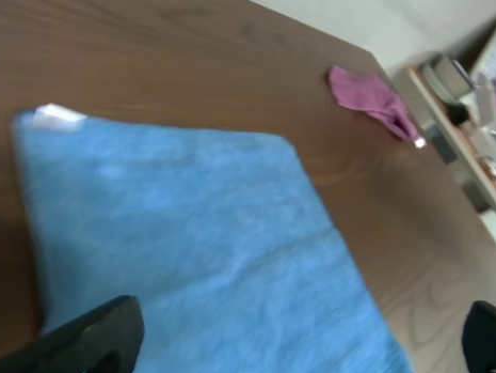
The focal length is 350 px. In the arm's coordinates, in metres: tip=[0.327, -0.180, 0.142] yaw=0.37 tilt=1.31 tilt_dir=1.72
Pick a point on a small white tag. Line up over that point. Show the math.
Small white tag: at (54, 118)
Spot straight below the gripper: below the image
Error right in the image ≈ -0.101 m
Error up in the image ≈ 0.158 m
Image right, in the arm's axes = (cos(yaw), sin(yaw)) = (cos(0.37), sin(0.37)) = (0.932, 0.362)
Image up, in the arm's axes = (-sin(yaw), cos(yaw)) = (-0.362, 0.932)
Move = error right * image right + error up * image up = -0.101 * (0.932, 0.362) + 0.158 * (-0.362, 0.932) = (-0.151, 0.111) m
Goal = tip + move = (0.327, -0.180) + (-0.151, 0.111) = (0.176, -0.069) m
Length of the move = sqrt((-0.151)^2 + 0.111^2) = 0.187 m
Lined up to begin with (within 0.02 m)? 0.187 >= 0.02, so no
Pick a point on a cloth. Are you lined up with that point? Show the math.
Cloth: at (180, 220)
Spot straight below the gripper: below the image
Error right in the image ≈ 0.005 m
Error up in the image ≈ 0.127 m
Image right, in the arm's axes = (cos(yaw), sin(yaw)) = (cos(0.37), sin(0.37)) = (0.932, 0.362)
Image up, in the arm's axes = (-sin(yaw), cos(yaw)) = (-0.362, 0.932)
Move = error right * image right + error up * image up = 0.005 * (0.932, 0.362) + 0.127 * (-0.362, 0.932) = (-0.041, 0.120) m
Goal = tip + move = (0.327, -0.180) + (-0.041, 0.120) = (0.286, -0.060) m
Length of the move = sqrt((-0.041)^2 + 0.120^2) = 0.127 m
Lined up (within 0.02 m)? 0.127 >= 0.02, so no
